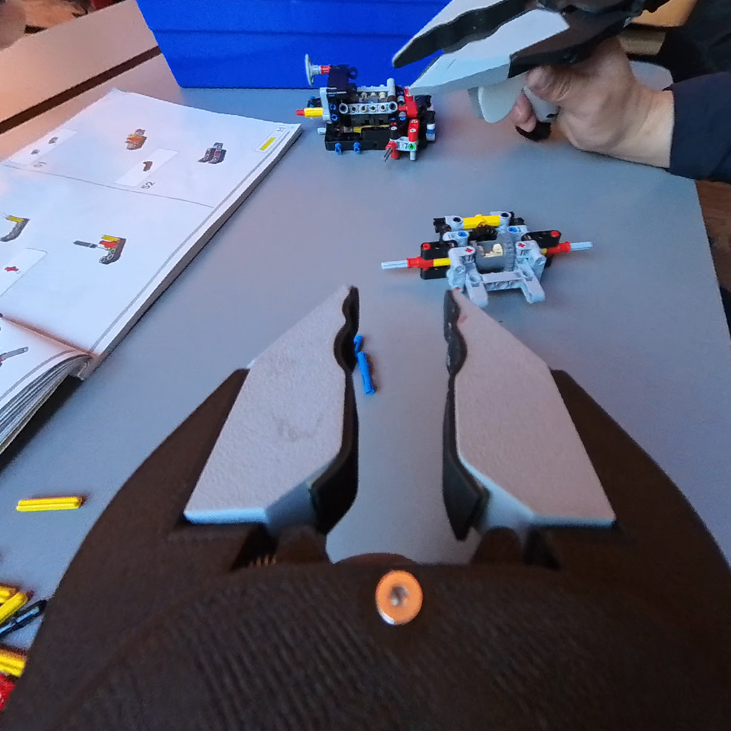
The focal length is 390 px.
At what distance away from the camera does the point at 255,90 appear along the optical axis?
390 millimetres

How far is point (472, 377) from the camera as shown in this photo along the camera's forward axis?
90 mm

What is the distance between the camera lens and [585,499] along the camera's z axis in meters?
0.065

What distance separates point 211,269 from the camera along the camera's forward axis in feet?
0.837

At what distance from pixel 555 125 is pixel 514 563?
1.376 feet

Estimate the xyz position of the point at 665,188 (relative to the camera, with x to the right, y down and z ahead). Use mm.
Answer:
(249, -147, 283)

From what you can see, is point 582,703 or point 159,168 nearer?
point 582,703

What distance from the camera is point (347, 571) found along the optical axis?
0.056 m

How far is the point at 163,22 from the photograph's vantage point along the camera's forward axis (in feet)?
1.121

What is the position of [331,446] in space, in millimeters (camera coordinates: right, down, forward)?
(-6, 15, 77)

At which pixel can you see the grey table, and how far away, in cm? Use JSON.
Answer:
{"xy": [291, 216], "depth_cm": 28.0}

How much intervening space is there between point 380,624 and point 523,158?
1.196 feet

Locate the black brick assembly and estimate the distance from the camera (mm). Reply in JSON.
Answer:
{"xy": [371, 116], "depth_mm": 315}

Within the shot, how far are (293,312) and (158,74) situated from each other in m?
0.382

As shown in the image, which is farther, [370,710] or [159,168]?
[159,168]

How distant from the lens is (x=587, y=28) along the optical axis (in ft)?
0.662

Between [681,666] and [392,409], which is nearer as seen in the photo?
[681,666]

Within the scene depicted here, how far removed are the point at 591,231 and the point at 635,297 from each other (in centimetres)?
6.5

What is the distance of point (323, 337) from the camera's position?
10.6 cm
